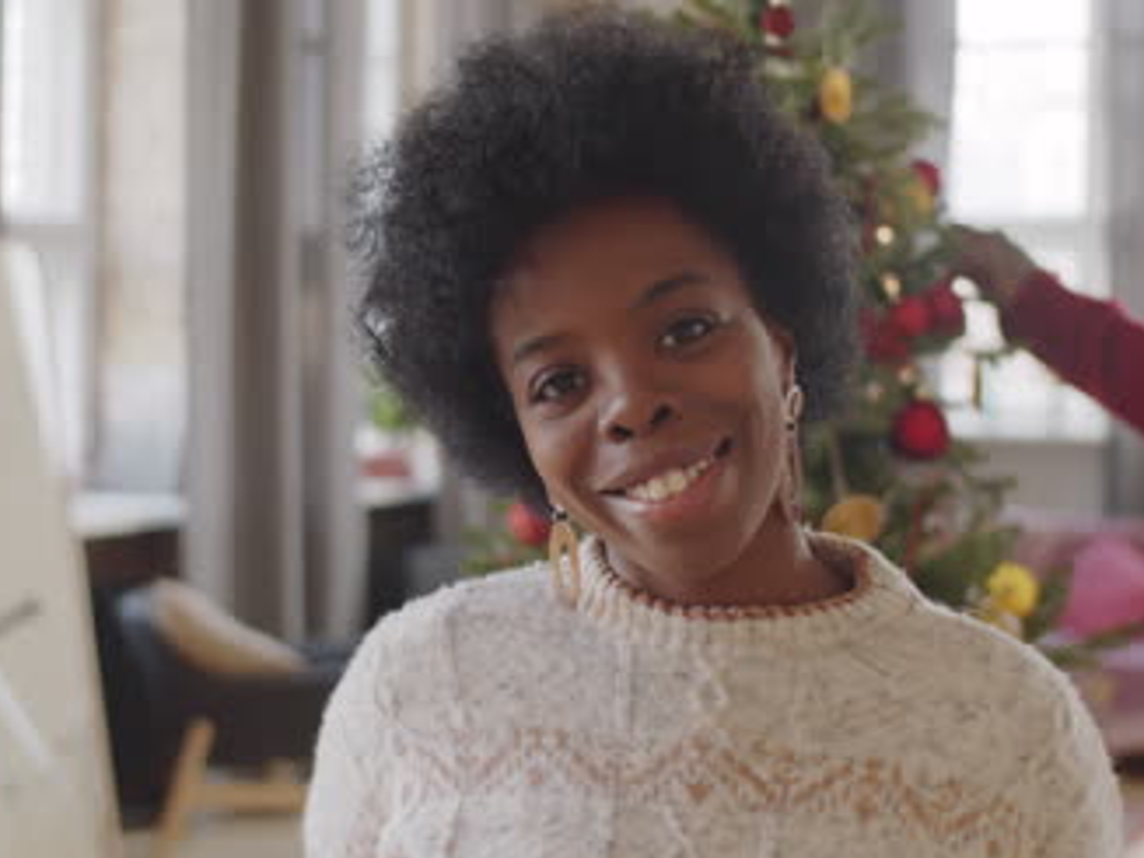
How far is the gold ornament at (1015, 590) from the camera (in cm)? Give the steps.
Endpoints: (1012, 561), (1012, 616)
Physical size ~ 7.0 cm
Size in the image = 616 - 561 = 55 px
Focal length ~ 1930 px
Depth = focal length * physical size / size in the image = 1930 * 7.0 / 55 = 245.6 cm
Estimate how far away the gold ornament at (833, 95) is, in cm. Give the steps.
Endpoints: (835, 66), (835, 123)
Physical size ~ 7.1 cm
Size in the image = 123 - 66 = 57 px
Depth = focal length * physical size / size in the image = 1930 * 7.1 / 57 = 240.4 cm
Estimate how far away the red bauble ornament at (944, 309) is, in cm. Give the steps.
Endpoints: (941, 281), (950, 337)
Physical size ~ 7.2 cm
Size in the image = sqrt((950 - 941)**2 + (337 - 281)**2) = 57 px
Depth = focal length * physical size / size in the image = 1930 * 7.2 / 57 = 243.8 cm
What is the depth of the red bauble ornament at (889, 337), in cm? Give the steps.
Endpoints: (863, 343), (911, 343)
Physical size ~ 6.0 cm
Size in the image = 911 - 863 = 48 px
Depth = focal length * physical size / size in the image = 1930 * 6.0 / 48 = 241.2 cm
